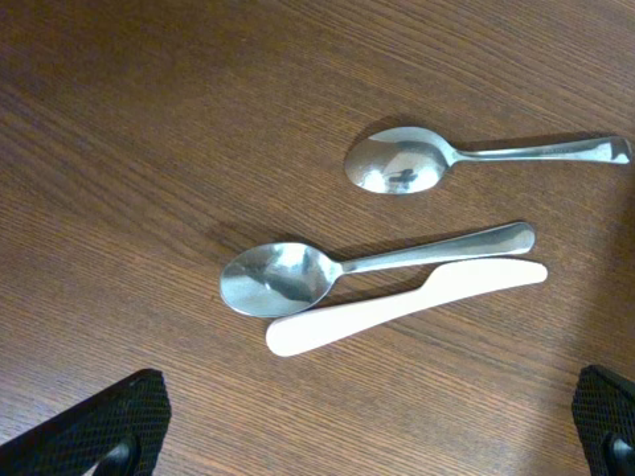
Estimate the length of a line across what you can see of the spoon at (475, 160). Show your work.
Actual span ≈ 18.9 cm
Edges: (345, 160), (629, 160)
Apparent span = 629 - 345 = 284 px
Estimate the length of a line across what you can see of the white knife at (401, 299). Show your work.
Actual span ≈ 16.6 cm
Edges: (266, 340), (530, 262)
Apparent span = √((530 - 266)² + (340 - 262)²) = 275 px
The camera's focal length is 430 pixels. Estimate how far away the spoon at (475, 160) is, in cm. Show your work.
Depth = focal length · actual span / apparent span = 430 · 18.9 / 284 = 28.6 cm
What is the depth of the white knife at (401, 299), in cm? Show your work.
Depth = focal length · actual span / apparent span = 430 · 16.6 / 275 = 26.0 cm
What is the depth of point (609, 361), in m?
0.267
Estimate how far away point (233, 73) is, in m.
0.268
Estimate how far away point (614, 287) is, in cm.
27.4
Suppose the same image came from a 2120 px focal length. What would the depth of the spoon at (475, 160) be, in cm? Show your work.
Depth = focal length · actual span / apparent span = 2120 · 18.9 / 284 = 141.1 cm
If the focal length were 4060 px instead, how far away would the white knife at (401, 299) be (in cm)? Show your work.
Depth = focal length · actual span / apparent span = 4060 · 16.6 / 275 = 245.1 cm
